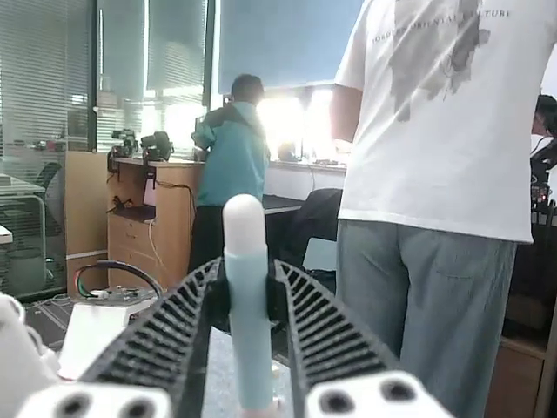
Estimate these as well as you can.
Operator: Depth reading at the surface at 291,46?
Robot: Approximately 2365 millimeters.
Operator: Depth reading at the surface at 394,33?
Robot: Approximately 648 millimeters.
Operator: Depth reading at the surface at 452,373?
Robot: Approximately 624 millimeters.
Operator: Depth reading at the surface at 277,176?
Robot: Approximately 2298 millimeters.
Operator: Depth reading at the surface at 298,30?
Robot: Approximately 2338 millimeters.
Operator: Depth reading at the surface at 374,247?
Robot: Approximately 699 millimeters.
